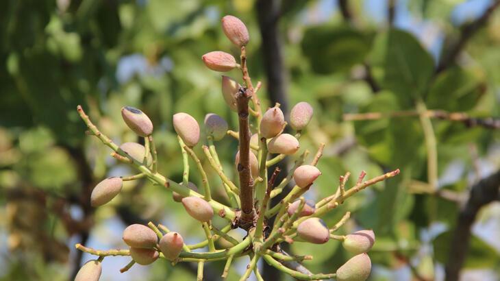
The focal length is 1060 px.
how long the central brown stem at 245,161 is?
71 mm
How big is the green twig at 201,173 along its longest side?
31 mm
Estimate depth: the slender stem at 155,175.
553 mm
